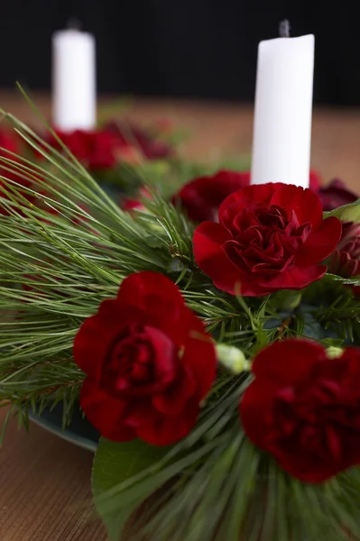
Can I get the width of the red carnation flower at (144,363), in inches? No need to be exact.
2 in.
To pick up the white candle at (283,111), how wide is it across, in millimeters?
23 mm.
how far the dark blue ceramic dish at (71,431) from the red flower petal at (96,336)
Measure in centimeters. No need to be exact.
8 cm.
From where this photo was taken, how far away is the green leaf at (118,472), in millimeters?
355 mm.
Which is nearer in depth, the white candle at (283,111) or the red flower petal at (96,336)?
The red flower petal.
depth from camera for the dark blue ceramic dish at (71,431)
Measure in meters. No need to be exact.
0.41 m.
